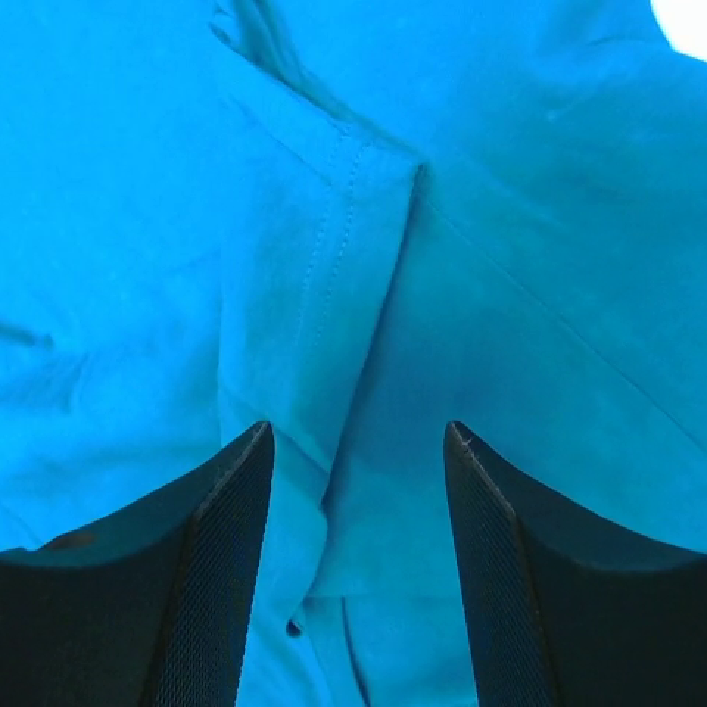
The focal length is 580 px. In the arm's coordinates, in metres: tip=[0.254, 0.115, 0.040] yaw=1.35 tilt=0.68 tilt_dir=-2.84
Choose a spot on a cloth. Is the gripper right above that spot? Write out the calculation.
Cloth: at (343, 221)
Where the gripper would land: (382, 410)
Gap right in the picture ≈ -0.011 m
Gap up in the picture ≈ 0.052 m
Picture right, in the arm's axes = (cos(yaw), sin(yaw)) = (cos(1.35), sin(1.35)) = (0.219, 0.976)
Picture up, in the arm's axes = (-sin(yaw), cos(yaw)) = (-0.976, 0.219)
Move = gap right × picture right + gap up × picture up = -0.011 × (0.219, 0.976) + 0.052 × (-0.976, 0.219) = (-0.053, 0.001) m
New position = tip + move = (0.254, 0.115) + (-0.053, 0.001) = (0.201, 0.116) m
Distance to move = √((-0.053)² + 0.001²) = 0.053 m
Lined up (within 0.02 m)? 0.053 ≥ 0.02, so no
